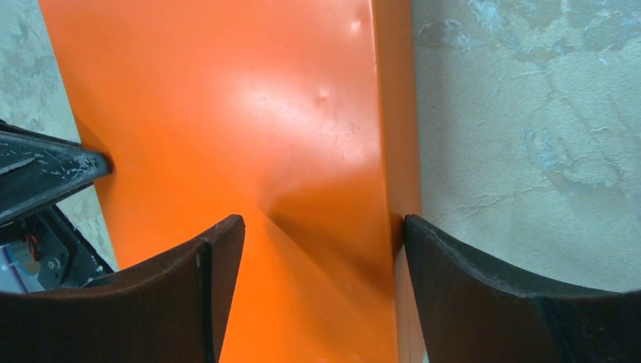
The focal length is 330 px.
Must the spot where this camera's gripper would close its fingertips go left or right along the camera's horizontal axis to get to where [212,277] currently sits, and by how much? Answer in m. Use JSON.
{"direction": "left", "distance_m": 0.036}

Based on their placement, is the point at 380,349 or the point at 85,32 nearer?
the point at 380,349

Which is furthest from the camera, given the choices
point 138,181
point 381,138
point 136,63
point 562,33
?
point 138,181

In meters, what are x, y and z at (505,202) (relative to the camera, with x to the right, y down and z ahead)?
(0.096, 0.008, 0.175)

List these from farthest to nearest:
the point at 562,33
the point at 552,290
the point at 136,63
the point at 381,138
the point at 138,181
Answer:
the point at 138,181 > the point at 136,63 > the point at 562,33 > the point at 381,138 > the point at 552,290

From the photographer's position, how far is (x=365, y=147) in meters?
0.13

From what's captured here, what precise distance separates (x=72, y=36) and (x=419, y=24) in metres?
0.20

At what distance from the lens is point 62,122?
1.113 ft

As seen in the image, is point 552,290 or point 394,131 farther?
point 394,131

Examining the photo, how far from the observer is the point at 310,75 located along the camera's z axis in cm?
13.1

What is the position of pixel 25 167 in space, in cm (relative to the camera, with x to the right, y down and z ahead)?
(-17.1, -1.1, 18.4)

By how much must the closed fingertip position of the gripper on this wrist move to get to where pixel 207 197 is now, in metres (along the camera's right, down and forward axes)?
(-0.062, -0.010, 0.025)

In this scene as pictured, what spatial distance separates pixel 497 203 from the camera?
17.7 centimetres

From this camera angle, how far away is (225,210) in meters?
0.17

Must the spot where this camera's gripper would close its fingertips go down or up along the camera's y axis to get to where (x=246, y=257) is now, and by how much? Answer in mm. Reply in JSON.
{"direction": "down", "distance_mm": 22}

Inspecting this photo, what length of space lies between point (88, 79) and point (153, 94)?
5.5 cm

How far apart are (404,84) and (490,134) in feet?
0.18

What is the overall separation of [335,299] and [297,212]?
0.04 meters

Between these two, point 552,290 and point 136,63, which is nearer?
point 552,290

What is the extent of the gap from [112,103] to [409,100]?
0.17 metres

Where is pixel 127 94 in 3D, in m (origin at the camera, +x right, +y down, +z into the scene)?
(-0.111, -0.051, 0.181)

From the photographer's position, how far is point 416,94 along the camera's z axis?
0.18m

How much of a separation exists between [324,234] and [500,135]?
104 mm

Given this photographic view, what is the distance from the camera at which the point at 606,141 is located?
0.15 metres

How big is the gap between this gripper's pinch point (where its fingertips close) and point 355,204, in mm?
20

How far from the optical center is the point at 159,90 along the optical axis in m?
0.17

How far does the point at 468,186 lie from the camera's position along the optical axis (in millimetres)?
181
